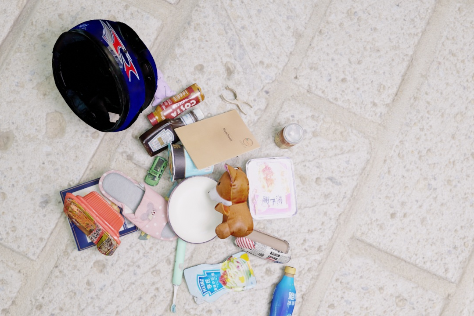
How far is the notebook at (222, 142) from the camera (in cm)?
113.9
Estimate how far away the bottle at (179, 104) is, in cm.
118.0
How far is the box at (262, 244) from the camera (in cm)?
112.7
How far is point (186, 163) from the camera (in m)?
1.091
